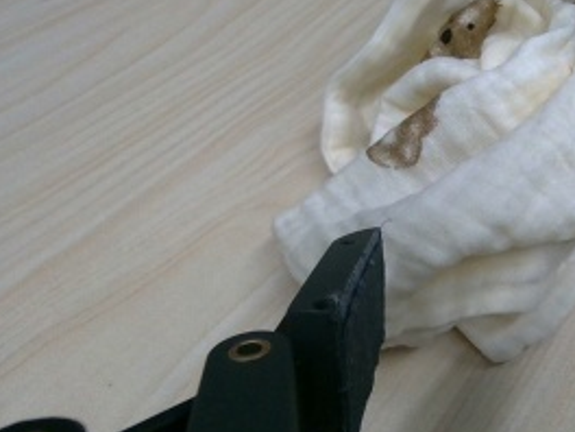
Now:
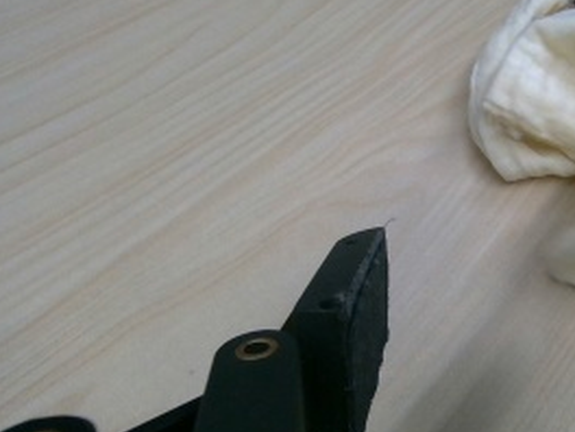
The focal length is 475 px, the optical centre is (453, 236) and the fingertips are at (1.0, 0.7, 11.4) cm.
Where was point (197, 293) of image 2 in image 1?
[116, 304]
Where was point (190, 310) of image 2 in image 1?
[109, 323]
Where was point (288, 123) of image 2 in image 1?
[215, 126]
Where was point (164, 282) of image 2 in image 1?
[81, 295]
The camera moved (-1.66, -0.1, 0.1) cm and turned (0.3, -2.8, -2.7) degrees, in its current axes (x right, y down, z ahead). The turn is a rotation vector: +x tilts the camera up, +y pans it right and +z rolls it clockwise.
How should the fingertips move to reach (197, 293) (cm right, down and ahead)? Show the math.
In image 1: (116, 304)
Lens distortion: small
With the camera's turn undone = (116, 304) rotated by (-0.3, 2.8, 2.7) degrees = (147, 289)
Shift in x = 147 − 197 = -50 px
Pixels from centre = 147 − 453 = -306 px
Depth = (focal length × move right − pixels from centre × move ahead) ÷ shift = (475 × (-1.66) − (-306) × 0.1) ÷ (-50) = (-788.5 − (-30.6)) ÷ (-50) = -757.9 ÷ (-50) = 15.2 cm
Right of the camera = (x − centre x) × depth ÷ focal length = (197 − 453) × 15.2 ÷ 475 = -8.2 cm
Down from the camera = (y − centre y) × depth ÷ focal length = (293 − 236) × 15.2 ÷ 475 = 1.8 cm
Offset = (right, down, depth) − fingertips = (-8.2, 1.8, 15.2) − (1.0, 0.7, 11.4) = (-9.2, 1.1, 3.8) cm
Would the fingertips close on that exact spot? no
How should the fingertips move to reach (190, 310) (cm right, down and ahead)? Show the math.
In image 1: (109, 323)
Lens distortion: small
With the camera's turn undone = (109, 323) rotated by (-0.3, 2.8, 2.7) degrees = (139, 307)
Shift in x = 139 − 190 = -51 px
Pixels from centre = 139 − 453 = -314 px
Depth = (focal length × move right − pixels from centre × move ahead) ÷ shift = (475 × (-1.66) − (-314) × 0.1) ÷ (-51) = (-788.5 − (-31.4)) ÷ (-51) = -757.1 ÷ (-51) = 14.8 cm
Right of the camera = (x − centre x) × depth ÷ focal length = (190 − 453) × 14.8 ÷ 475 = -8.2 cm
Down from the camera = (y − centre y) × depth ÷ focal length = (310 − 236) × 14.8 ÷ 475 = 2.3 cm
Offset = (right, down, depth) − fingertips = (-8.2, 2.3, 14.8) − (1.0, 0.7, 11.4) = (-9.2, 1.6, 3.4) cm
Would the fingertips close on that exact spot? no
